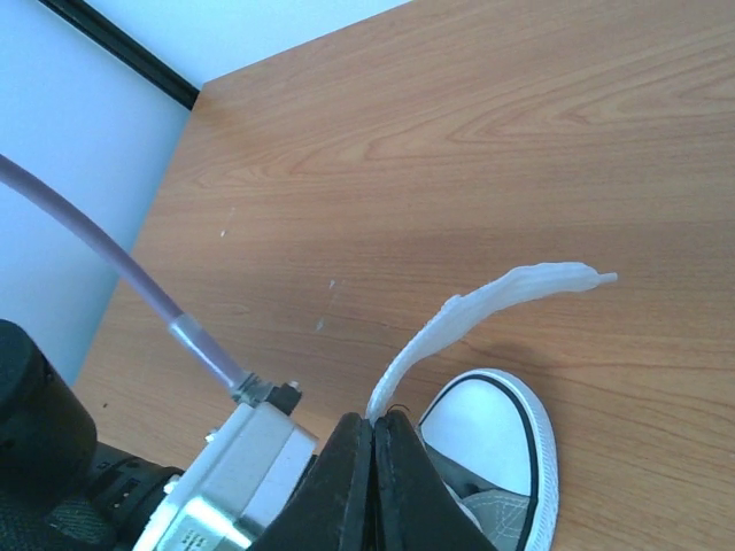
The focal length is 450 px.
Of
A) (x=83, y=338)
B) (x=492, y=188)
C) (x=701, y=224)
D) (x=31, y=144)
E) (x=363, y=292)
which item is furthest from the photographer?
(x=83, y=338)

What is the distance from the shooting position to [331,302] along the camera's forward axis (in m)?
0.40

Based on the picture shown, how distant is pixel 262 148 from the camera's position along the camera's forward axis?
56.5 centimetres

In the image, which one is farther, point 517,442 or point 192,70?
point 192,70

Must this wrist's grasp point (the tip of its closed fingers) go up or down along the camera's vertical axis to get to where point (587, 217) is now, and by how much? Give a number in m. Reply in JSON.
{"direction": "up", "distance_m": 0.072}

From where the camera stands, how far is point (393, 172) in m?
0.42

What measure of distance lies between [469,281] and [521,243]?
46 millimetres

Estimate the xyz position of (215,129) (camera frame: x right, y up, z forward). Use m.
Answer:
(-0.226, 0.216, 0.663)

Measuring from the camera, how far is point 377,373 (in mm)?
346

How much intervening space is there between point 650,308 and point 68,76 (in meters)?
0.78

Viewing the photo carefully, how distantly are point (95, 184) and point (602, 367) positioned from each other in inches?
28.53

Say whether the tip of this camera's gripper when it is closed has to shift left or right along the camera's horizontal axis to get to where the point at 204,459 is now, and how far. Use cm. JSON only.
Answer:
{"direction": "left", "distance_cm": 4.7}

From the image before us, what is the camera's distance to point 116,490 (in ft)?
0.63

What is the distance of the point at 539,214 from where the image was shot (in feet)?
1.04

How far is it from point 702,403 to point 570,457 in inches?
2.85

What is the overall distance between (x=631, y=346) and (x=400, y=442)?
0.23 metres

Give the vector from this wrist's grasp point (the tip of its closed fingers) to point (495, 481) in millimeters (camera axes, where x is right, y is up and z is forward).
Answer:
(65, -74, 138)

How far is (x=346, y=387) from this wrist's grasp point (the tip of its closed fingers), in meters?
0.27

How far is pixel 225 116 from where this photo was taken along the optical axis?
65.8cm

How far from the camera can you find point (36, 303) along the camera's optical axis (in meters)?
0.63

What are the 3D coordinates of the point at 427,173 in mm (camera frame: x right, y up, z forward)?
(52, 88, 391)

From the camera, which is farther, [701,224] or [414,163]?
[414,163]

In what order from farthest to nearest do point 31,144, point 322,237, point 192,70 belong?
point 192,70, point 31,144, point 322,237

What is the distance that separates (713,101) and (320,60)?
16.84 inches

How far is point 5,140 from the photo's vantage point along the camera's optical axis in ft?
1.95

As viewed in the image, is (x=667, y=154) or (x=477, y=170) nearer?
(x=667, y=154)

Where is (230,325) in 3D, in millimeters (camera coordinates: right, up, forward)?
(-144, -53, 469)
